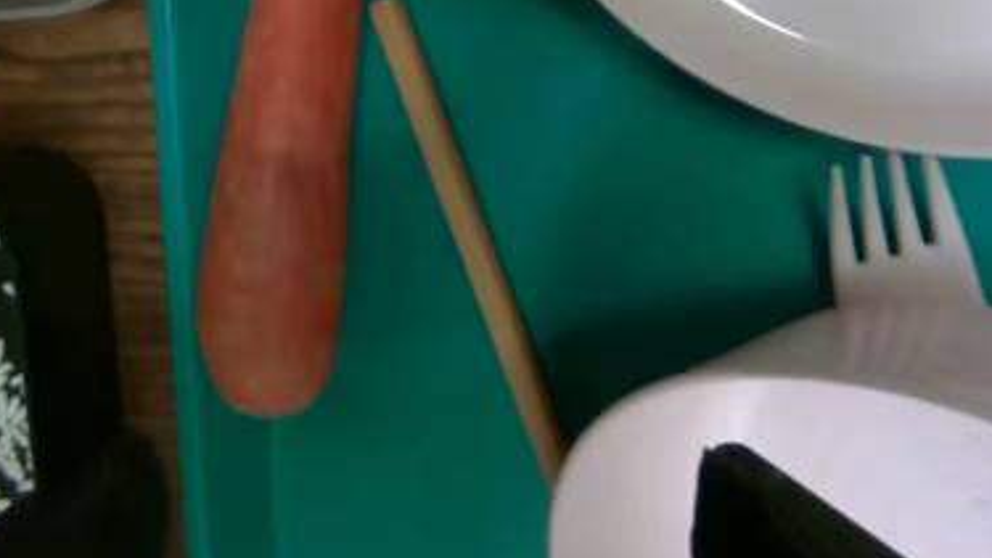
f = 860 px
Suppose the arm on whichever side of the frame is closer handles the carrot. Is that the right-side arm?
No.
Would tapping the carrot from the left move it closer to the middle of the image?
Yes.
